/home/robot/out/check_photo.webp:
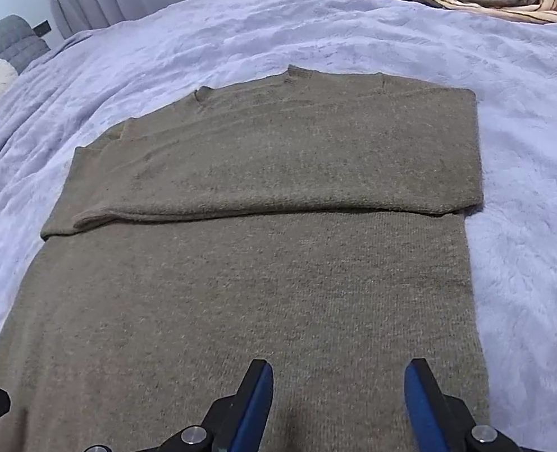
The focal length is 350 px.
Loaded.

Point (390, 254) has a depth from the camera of 18.9 cm.
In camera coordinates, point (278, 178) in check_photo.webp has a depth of 26.8 cm.
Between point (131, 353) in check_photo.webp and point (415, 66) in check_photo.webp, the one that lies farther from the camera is point (415, 66) in check_photo.webp.
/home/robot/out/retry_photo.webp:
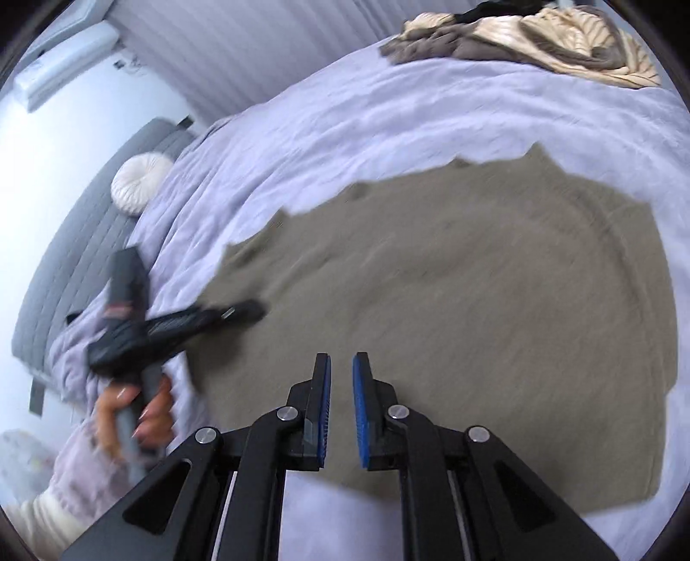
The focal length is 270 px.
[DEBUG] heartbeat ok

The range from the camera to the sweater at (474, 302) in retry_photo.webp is 16.4 cm.
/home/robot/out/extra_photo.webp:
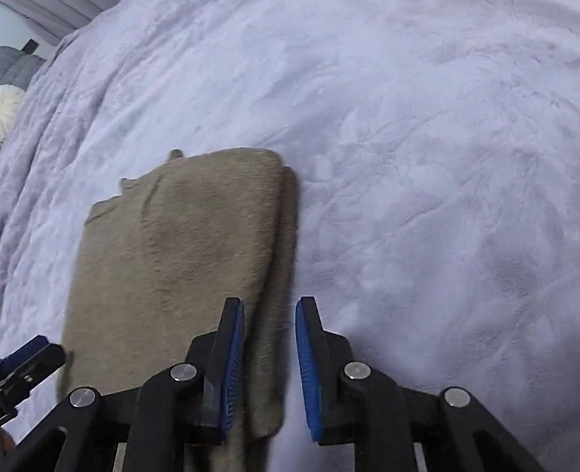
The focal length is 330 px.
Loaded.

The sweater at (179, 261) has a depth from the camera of 18.0 cm.
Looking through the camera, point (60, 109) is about 82.8 cm away.
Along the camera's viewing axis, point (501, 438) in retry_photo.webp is 11.2 cm out.
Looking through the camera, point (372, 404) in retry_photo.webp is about 8.5 cm away.
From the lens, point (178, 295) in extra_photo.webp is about 17.4 cm away.
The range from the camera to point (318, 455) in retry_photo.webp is 6.6 cm.
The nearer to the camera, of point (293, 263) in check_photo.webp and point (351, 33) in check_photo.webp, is point (293, 263) in check_photo.webp.
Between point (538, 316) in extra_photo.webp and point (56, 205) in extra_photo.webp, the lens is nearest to point (538, 316) in extra_photo.webp.
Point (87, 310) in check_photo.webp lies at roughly 23.1 cm from the camera.
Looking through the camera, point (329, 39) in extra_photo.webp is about 23.5 cm away.
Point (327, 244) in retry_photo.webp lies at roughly 27.0 cm from the camera.
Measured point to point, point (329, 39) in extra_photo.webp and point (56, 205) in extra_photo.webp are 54.3 cm apart.
